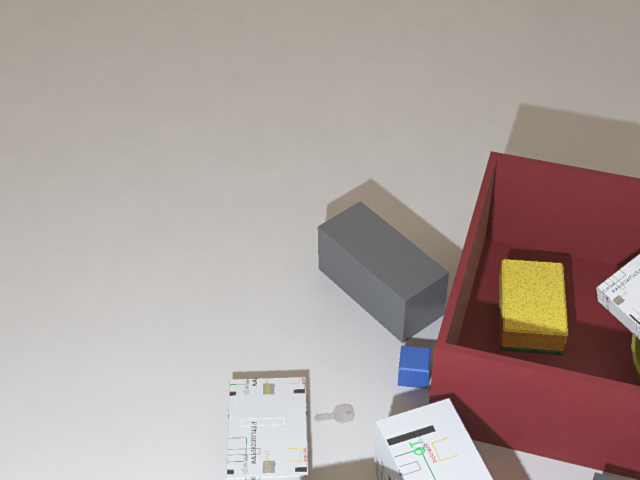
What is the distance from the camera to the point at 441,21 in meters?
1.424

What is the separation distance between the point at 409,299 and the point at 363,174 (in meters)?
0.255

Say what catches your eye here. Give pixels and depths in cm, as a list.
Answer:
- key (338, 414): 98.0 cm
- box (267, 429): 94.2 cm

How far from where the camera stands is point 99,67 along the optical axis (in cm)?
136.3

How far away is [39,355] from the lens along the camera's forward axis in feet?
3.402

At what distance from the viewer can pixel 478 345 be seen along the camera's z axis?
1035 mm

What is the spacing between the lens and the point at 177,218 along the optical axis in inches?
45.97

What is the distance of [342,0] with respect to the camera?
1.463 m

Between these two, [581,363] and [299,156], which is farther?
[299,156]

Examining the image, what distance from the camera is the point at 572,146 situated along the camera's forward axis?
124.3 centimetres

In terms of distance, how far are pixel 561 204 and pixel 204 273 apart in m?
0.375

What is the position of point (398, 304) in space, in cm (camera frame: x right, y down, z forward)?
(7.5, 6.2, 100.9)

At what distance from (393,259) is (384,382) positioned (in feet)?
0.394

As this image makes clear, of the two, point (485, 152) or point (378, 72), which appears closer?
point (485, 152)

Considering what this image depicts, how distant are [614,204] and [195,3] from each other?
0.687m

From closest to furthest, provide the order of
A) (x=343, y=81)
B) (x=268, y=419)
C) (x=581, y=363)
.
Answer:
1. (x=268, y=419)
2. (x=581, y=363)
3. (x=343, y=81)

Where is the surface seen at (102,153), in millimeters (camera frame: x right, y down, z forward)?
(-257, -102, 1245)

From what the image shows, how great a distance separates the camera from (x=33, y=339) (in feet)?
3.448
